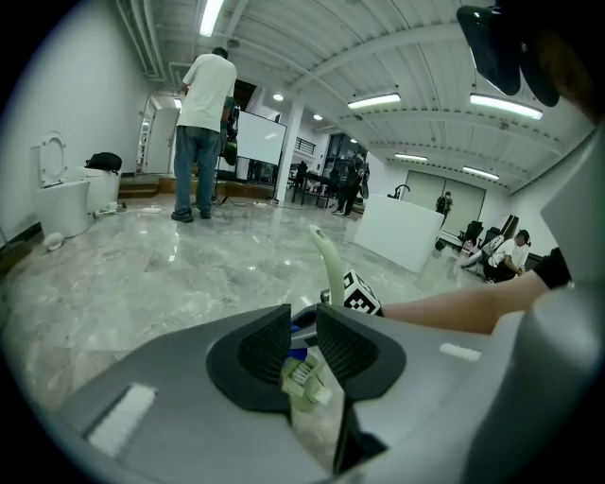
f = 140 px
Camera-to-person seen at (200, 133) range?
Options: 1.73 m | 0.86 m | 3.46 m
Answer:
0.86 m
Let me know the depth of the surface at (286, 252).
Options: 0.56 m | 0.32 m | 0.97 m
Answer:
0.97 m
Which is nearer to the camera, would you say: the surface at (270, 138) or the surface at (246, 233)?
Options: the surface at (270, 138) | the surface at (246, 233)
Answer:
the surface at (246, 233)
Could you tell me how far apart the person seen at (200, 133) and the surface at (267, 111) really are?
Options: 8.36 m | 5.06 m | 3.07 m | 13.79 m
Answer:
8.36 m
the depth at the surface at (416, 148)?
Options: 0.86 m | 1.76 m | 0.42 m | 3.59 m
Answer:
3.59 m
